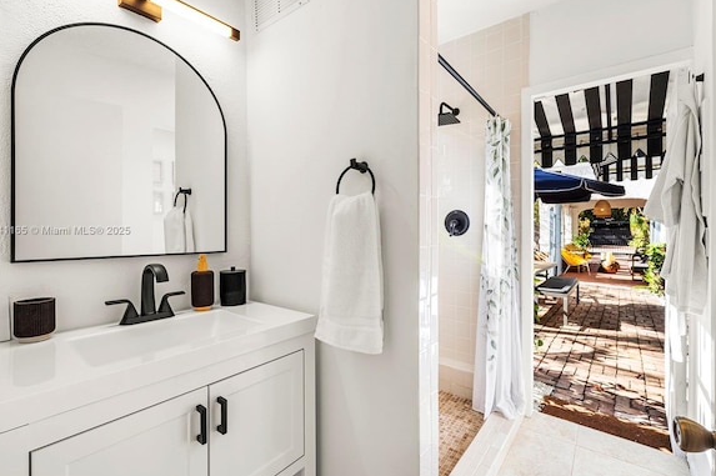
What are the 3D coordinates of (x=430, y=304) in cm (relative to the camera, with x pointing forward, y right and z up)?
(123, 26, -24)

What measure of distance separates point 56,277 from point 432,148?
1.40m

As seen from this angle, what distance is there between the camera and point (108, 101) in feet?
4.37

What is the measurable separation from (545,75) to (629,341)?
10.7ft

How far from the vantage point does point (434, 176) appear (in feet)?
4.09

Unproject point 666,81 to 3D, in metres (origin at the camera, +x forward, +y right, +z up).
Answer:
(3.01, 2.81, 1.42)

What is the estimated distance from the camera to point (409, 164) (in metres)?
1.16

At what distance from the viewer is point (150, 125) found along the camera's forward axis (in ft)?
4.71

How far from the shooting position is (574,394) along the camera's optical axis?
2.62m

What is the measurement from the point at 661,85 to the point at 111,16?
166 inches

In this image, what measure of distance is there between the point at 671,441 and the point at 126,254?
2971mm

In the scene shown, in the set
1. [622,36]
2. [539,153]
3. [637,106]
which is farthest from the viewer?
[539,153]

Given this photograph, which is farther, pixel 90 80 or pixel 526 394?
pixel 526 394

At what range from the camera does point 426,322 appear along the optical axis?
121cm

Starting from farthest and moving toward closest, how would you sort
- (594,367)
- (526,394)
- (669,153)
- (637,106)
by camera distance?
1. (637,106)
2. (594,367)
3. (526,394)
4. (669,153)

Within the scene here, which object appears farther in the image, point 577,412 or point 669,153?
point 577,412

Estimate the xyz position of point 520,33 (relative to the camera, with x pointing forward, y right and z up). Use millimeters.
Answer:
(2316, 1128, 1419)

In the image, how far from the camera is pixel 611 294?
659 centimetres

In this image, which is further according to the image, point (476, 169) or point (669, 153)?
point (476, 169)

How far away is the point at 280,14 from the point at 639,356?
4.20 metres

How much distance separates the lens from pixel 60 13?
123 cm

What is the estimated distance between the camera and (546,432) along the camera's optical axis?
2.14 metres

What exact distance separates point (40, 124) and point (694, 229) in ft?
7.86
